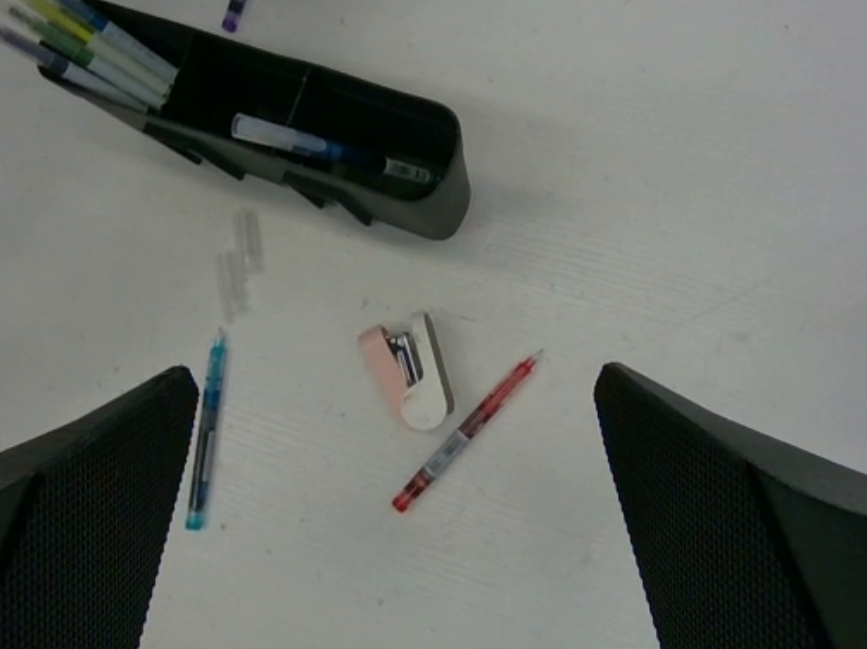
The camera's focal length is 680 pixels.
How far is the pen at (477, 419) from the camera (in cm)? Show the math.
Real span ≈ 12.3 cm
Edges: (395, 509), (541, 352)
Span in pixels = sqrt((541 - 395)^2 + (509 - 352)^2) = 214 px
Distance = focal length * real span / span in pixels = 680 * 12.3 / 214 = 39.1 cm
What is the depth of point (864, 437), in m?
0.353
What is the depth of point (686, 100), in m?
0.394
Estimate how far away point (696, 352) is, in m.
0.375
